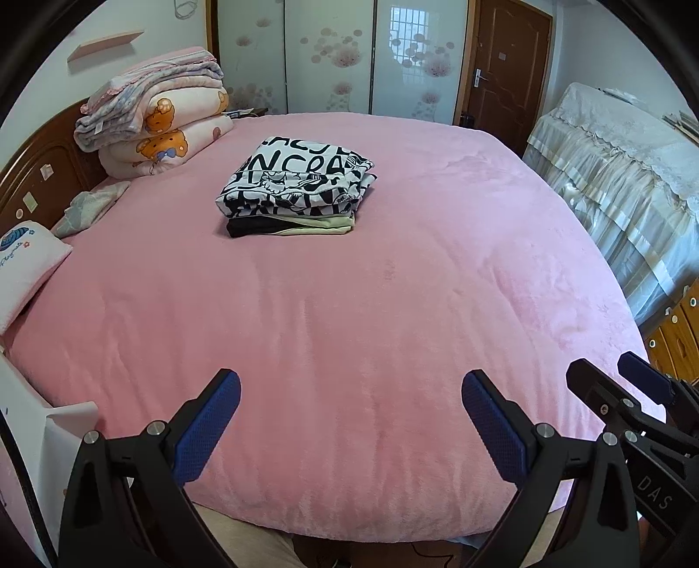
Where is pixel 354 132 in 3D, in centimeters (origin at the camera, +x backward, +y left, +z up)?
(-101.0, -3.2, 70.7)

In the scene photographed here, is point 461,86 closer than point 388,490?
No

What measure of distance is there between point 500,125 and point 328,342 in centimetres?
305.8

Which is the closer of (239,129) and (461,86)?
(239,129)

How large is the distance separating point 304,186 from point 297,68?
6.297 feet

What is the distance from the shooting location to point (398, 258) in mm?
470

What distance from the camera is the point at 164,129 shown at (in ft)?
2.424

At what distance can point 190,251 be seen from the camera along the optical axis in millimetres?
484

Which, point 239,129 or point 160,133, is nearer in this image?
point 160,133

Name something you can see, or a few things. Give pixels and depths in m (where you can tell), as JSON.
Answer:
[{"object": "pink bed cover", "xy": [349, 328], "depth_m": 0.373}, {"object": "wooden headboard", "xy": [39, 174]}, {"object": "brown door", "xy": [506, 65]}, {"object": "small pillow", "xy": [22, 266]}]

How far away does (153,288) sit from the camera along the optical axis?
1.363 feet

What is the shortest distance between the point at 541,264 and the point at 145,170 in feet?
4.661

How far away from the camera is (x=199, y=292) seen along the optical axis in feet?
1.351

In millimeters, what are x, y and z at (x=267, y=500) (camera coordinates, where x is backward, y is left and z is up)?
(-223, 88, -224)

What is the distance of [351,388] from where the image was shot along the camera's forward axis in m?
0.316

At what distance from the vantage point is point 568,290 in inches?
16.71

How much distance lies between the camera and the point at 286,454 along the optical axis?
0.852 feet

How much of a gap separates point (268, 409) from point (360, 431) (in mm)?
112
